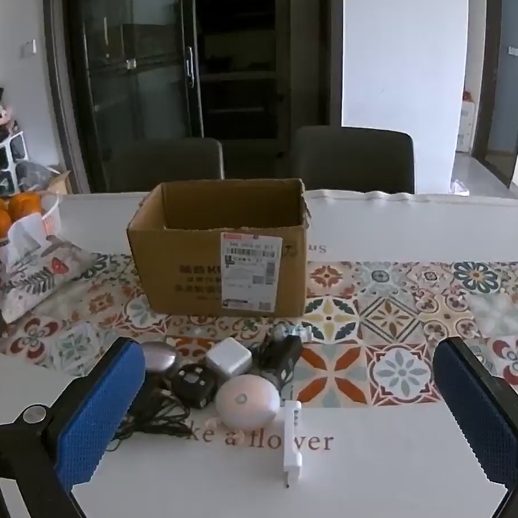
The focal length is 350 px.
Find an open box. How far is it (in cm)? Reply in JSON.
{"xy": [221, 257], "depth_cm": 43.8}
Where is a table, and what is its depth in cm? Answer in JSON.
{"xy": [397, 501], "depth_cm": 26.6}
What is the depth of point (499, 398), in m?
0.07
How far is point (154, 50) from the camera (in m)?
1.53
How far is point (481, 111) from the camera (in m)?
3.28
